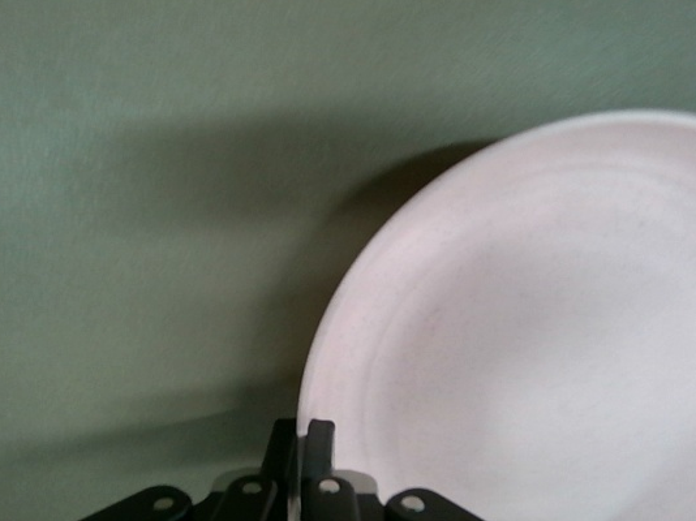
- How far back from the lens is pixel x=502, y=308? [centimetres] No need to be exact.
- 17 centimetres
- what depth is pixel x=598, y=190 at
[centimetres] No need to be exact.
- 16 centimetres
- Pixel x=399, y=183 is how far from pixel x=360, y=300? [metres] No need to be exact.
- 0.04 metres
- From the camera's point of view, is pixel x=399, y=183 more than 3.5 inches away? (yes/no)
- yes
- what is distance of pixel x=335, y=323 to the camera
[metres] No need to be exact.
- 0.15 metres
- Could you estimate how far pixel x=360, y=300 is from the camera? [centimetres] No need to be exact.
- 15 centimetres
